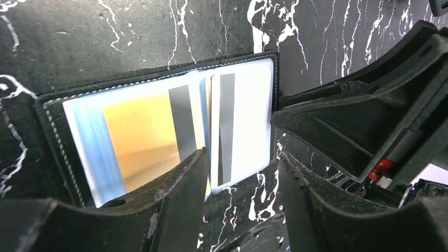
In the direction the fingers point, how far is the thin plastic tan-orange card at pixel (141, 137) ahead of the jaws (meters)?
0.007 meters

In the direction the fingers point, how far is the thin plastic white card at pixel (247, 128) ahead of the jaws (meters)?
0.042 meters

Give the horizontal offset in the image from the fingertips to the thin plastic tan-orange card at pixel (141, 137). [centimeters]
5.8 centimeters to the left

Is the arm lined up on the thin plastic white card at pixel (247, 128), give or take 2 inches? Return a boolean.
True

